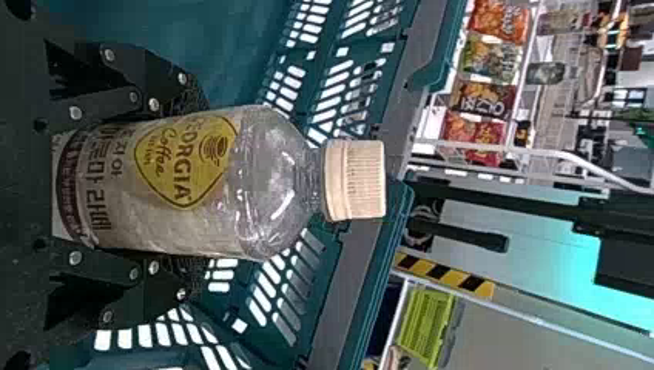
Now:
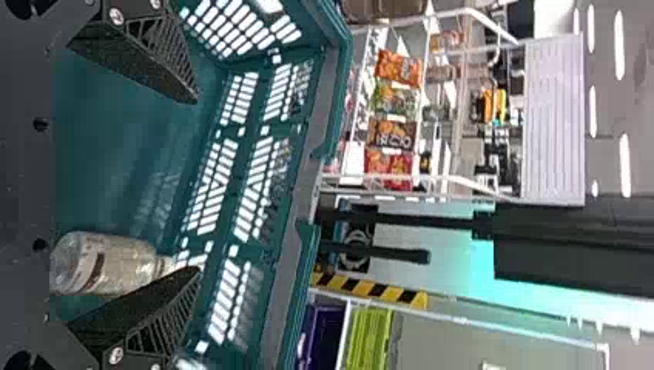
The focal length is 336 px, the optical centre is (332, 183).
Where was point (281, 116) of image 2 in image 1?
[367, 30]
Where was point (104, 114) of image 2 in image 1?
[139, 14]
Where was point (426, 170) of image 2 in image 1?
[522, 143]
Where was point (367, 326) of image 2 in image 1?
[424, 307]
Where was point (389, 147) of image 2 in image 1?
[475, 113]
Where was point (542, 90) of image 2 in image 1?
out of view
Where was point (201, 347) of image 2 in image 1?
[238, 326]
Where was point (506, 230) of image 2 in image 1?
[623, 226]
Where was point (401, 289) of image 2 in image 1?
[466, 274]
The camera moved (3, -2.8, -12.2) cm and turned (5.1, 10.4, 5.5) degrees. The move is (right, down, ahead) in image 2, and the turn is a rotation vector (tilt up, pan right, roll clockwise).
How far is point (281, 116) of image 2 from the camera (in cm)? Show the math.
Match in image 1: (367, 30)
Lens distortion: small
Without the rotation = (367, 30) rotated by (-5.1, -10.4, -5.5) degrees = (293, 65)
Parallax in y = 65 - 116 = -51 px
Pixels from centre = 65 - 183 = -118 px
Depth = (focal length * move down - pixels from centre * move ahead) / parallax = (336 * (-2.8) - (-118) * (-12.2)) / (-51) = (-940.8 - 1439.6) / (-51) = -2380.4 / (-51) = 46.7 cm
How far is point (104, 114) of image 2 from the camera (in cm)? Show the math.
Match in image 1: (139, 14)
Lens distortion: small
Without the rotation = (139, 14) rotated by (-5.1, -10.4, -5.5) degrees = (42, 54)
Parallax in x = 42 - 104 = -62 px
Pixels from centre = 42 - 332 = -290 px
Depth = (focal length * move right - pixels from centre * move ahead) / parallax = (336 * 3 - (-290) * (-12.2)) / (-62) = (1008 - 3538) / (-62) = -2530 / (-62) = 40.8 cm
